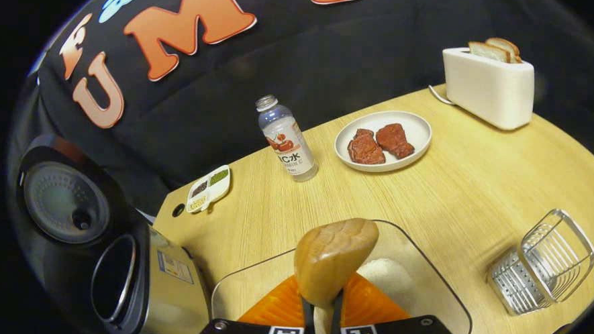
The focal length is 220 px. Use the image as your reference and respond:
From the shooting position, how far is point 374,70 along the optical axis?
57.9cm

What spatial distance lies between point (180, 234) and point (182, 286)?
11.86 inches

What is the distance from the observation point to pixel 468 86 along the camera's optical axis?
1.087ft

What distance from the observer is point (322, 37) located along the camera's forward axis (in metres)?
0.51

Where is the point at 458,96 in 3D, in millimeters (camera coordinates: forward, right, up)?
(389, 383, 200)

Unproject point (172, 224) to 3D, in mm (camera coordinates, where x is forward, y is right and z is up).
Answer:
(568, -389, -194)

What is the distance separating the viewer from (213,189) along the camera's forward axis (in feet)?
1.91

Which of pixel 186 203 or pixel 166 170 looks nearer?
pixel 186 203

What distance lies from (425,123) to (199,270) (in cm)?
59.1

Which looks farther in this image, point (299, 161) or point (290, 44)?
point (290, 44)

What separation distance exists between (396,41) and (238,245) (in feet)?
2.46

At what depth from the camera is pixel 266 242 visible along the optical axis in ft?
1.18

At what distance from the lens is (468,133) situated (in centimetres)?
34.2

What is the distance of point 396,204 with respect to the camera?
1.000 feet

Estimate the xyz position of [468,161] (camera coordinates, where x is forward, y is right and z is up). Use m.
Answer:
(0.292, 0.297, 0.013)

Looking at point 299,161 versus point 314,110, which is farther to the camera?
point 314,110

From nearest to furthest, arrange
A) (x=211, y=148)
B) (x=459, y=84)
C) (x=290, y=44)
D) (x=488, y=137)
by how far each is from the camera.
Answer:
1. (x=488, y=137)
2. (x=459, y=84)
3. (x=290, y=44)
4. (x=211, y=148)

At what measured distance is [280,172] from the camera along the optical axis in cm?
52.4

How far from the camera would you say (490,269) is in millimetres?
150

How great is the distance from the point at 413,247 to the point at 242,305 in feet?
0.88

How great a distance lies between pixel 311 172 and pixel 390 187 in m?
0.17

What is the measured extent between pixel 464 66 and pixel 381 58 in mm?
290

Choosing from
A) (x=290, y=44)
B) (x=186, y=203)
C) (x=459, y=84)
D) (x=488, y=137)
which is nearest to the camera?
(x=488, y=137)
